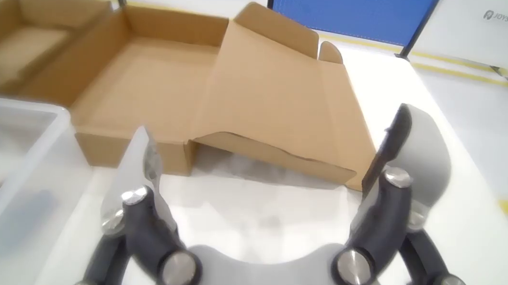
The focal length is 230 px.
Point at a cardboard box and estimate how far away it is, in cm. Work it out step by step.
Position in the image: (247, 85)
Edges: (37, 73), (356, 100)
Size in pixels = √((356 - 37)² + (100 - 73)²) = 320 px
True size ≈ 49.6 cm
Distance = focal length × true size / size in pixels = 230 × 49.6 / 320 = 35.6 cm
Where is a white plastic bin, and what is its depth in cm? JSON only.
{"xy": [36, 212], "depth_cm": 18.4}
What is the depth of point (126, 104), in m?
0.354
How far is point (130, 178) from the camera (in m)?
0.087
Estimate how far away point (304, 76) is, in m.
0.434
